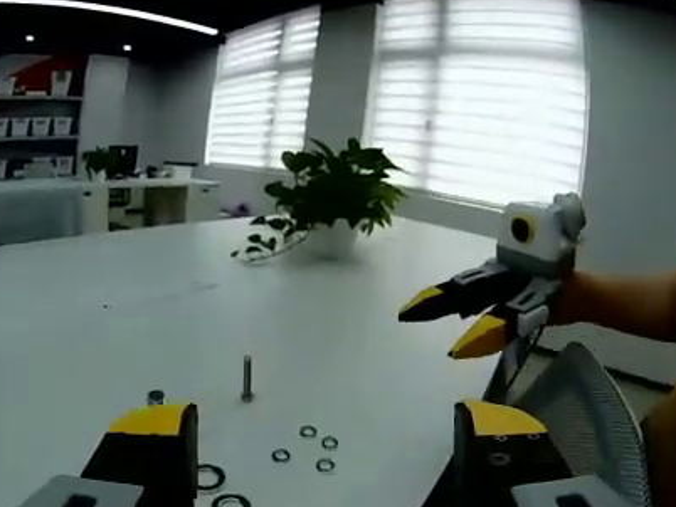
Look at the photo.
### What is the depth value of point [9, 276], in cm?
approx. 56.3cm

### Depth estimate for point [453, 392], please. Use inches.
approx. 18.6in

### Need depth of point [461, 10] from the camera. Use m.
approx. 2.102m

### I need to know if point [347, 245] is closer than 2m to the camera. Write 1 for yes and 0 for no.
1

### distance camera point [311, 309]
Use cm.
approx. 70.9cm

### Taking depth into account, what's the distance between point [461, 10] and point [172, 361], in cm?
approx. 283.5cm

